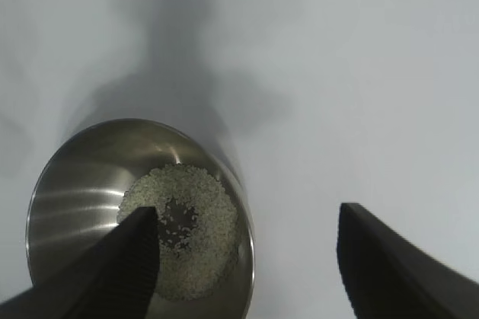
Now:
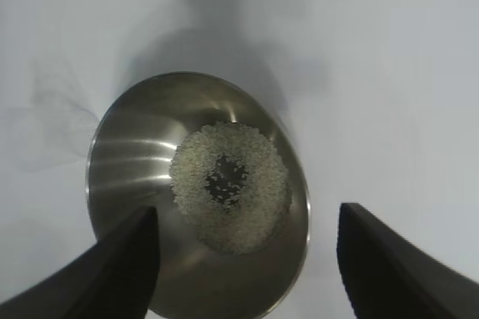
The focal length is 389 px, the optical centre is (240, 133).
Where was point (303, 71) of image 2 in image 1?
[244, 112]
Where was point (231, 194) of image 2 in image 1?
[181, 237]
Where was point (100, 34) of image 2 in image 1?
[41, 84]
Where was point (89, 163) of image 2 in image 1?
[29, 218]
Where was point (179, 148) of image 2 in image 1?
[127, 193]
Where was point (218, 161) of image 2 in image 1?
[167, 204]
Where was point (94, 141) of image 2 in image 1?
[33, 196]
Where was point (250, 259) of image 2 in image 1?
[203, 303]
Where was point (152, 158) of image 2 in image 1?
[98, 207]
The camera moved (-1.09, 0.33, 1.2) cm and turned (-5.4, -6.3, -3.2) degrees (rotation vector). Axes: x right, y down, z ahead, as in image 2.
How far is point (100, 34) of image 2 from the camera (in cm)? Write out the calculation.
Same point in image 1: (41, 84)
Lens distortion: small
With the camera's turn undone = (41, 84) rotated by (5.4, 6.3, 3.2) degrees = (93, 40)
Disparity in x = 93 - 100 = -7 px, too small to triangulate
Depth by eye ≈ 45.0 cm
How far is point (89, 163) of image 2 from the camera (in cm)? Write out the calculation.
Same point in image 1: (29, 218)
Lens distortion: small
With the camera's turn undone = (29, 218) rotated by (5.4, 6.3, 3.2) degrees = (81, 167)
Disparity in x = 81 - 89 = -8 px, too small to triangulate
Depth by eye ≈ 36.2 cm
